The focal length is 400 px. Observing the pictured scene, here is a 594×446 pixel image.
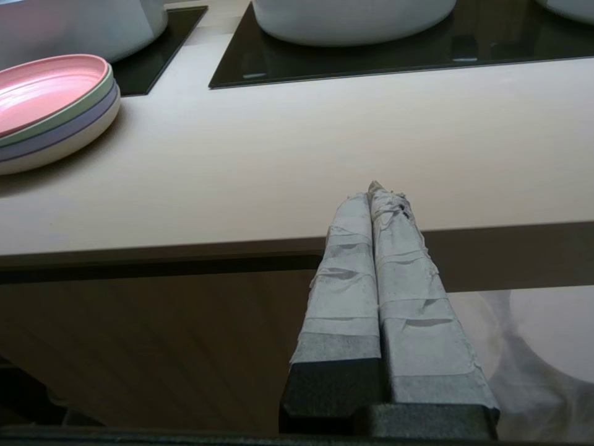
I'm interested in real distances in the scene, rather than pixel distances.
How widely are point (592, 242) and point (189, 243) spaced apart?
30.4 cm

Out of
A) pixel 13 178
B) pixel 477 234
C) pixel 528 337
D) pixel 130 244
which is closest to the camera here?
pixel 477 234

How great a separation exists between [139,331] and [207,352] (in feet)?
0.235

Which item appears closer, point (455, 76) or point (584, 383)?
point (455, 76)

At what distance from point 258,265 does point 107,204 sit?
0.493ft

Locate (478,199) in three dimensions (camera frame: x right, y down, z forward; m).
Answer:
(0.141, -0.019, 0.296)

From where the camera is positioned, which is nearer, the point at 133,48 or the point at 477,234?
the point at 477,234

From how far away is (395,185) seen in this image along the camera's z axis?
323 mm

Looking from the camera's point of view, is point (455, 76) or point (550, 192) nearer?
point (550, 192)

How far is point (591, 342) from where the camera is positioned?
0.569 metres

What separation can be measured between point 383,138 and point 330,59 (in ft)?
0.655

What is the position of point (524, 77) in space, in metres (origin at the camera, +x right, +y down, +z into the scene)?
(0.253, -0.162, 0.418)

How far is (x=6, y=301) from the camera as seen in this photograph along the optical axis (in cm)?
38.0

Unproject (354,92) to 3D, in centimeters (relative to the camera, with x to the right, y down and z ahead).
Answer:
(6.6, -14.8, 44.9)

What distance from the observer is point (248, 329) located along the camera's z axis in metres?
0.386

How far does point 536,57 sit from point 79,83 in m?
0.545

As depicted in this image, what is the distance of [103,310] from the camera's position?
1.247ft

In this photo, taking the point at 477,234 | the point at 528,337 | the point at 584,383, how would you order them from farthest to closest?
the point at 528,337 > the point at 584,383 > the point at 477,234

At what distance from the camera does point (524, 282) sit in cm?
31.6

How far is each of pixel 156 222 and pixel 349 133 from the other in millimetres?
195

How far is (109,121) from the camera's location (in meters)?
0.460

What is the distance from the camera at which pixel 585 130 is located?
336 millimetres

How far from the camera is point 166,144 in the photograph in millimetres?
425
